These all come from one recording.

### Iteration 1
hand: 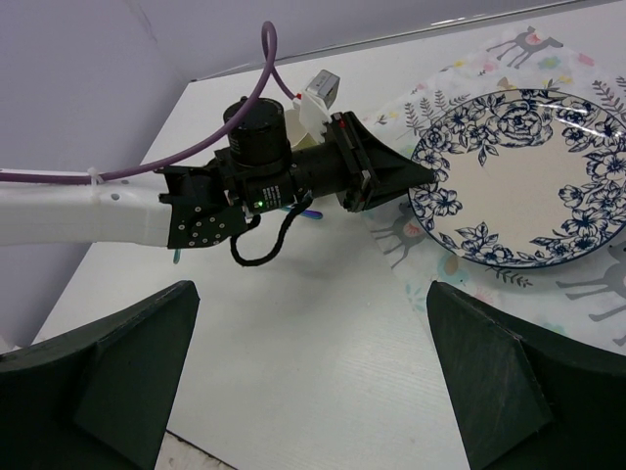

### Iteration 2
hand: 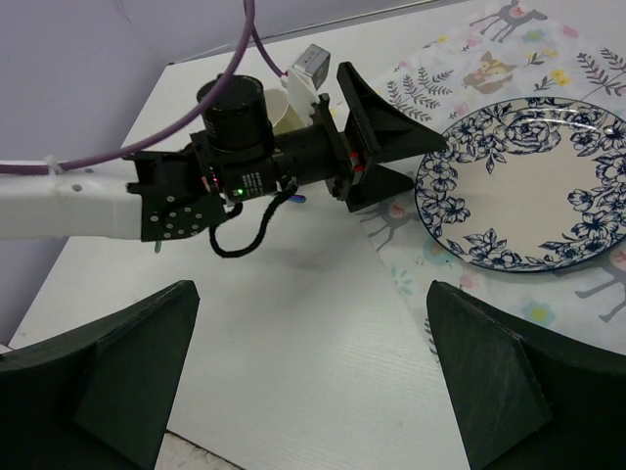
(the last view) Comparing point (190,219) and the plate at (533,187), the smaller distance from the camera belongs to point (190,219).
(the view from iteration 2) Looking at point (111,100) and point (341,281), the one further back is point (111,100).

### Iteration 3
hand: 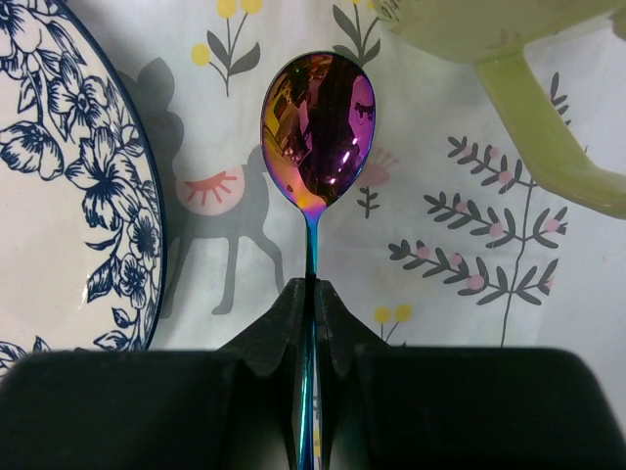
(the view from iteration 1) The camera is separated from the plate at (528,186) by 40.1 centimetres.

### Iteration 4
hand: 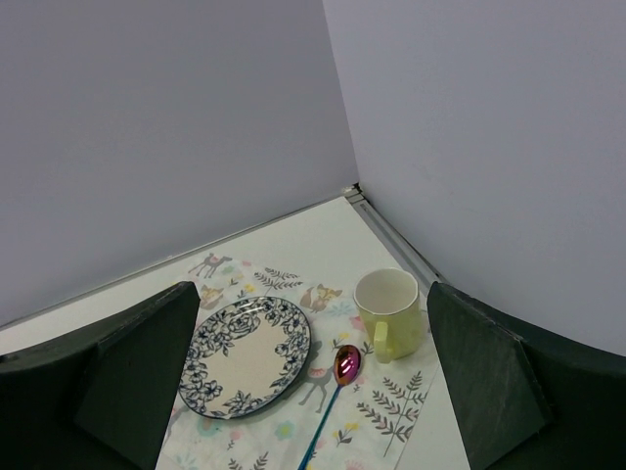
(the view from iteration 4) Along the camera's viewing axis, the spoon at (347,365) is 52.3 centimetres out.
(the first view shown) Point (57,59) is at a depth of 75.9 centimetres.
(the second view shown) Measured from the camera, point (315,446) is 38.2 centimetres away.
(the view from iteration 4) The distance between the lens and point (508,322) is 9.6 centimetres.
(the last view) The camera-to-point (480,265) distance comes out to 53.1 centimetres.
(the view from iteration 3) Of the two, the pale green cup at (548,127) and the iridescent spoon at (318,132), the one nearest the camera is the pale green cup.
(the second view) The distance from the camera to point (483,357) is 9.8 centimetres.
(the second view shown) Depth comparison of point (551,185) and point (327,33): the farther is point (327,33).
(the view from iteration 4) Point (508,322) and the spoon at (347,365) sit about 45.4 centimetres from each other.
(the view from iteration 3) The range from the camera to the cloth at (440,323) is 16.8 centimetres.
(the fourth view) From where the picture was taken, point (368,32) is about 59.3 centimetres away.
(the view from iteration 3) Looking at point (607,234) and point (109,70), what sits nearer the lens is point (109,70).
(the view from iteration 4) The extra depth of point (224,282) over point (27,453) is 69.4 centimetres.
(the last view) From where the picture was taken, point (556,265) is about 38.8 centimetres away.
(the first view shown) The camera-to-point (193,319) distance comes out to 14.5 centimetres.
